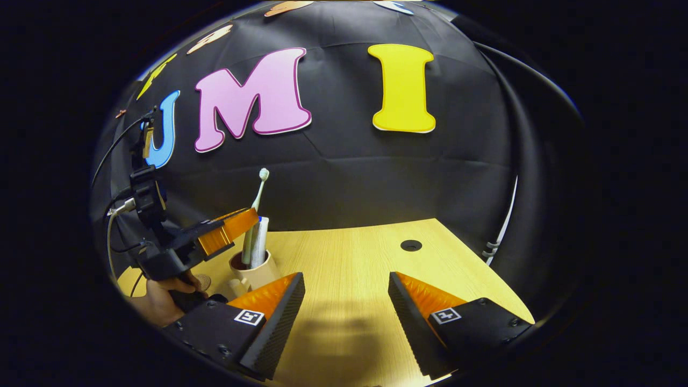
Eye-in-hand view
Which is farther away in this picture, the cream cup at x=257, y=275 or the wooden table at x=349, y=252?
The wooden table
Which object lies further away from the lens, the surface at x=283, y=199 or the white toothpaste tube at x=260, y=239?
The surface at x=283, y=199
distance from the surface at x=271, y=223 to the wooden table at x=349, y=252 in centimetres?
29 cm
